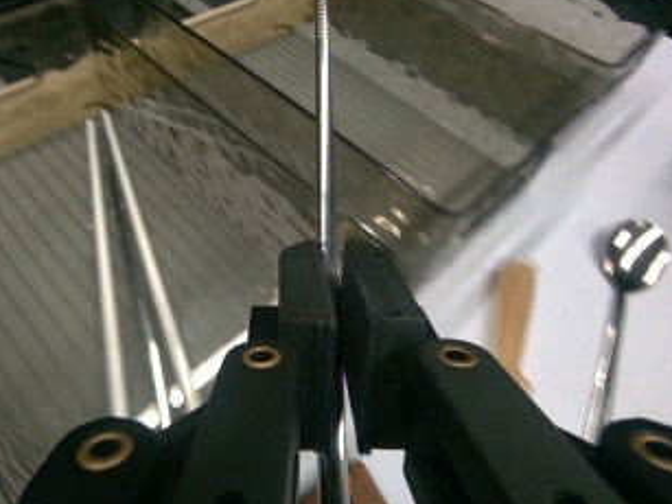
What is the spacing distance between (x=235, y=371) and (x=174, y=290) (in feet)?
0.65

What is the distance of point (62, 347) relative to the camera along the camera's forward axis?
22.1cm

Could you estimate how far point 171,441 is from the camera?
61 millimetres

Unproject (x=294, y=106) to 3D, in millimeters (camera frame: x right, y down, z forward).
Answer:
(-22, -75, 244)

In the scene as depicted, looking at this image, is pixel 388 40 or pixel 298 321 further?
pixel 388 40

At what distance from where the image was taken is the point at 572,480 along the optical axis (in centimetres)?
5.2

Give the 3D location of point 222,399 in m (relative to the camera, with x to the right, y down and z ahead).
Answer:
(-0.015, 0.019, 0.061)

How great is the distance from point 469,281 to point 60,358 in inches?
9.01

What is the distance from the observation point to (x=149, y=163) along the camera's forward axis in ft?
0.98

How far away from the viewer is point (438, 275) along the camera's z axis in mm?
293

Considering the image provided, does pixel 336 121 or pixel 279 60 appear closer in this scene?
pixel 336 121

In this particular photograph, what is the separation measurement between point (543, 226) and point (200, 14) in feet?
0.98

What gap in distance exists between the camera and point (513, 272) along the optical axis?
0.28 meters

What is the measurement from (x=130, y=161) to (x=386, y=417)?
27.4cm

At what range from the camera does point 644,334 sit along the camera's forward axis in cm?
29.6

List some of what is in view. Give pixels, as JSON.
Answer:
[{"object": "thin metal chopstick", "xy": [325, 119]}]

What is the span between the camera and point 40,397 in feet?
0.68

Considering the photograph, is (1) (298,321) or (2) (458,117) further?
(2) (458,117)
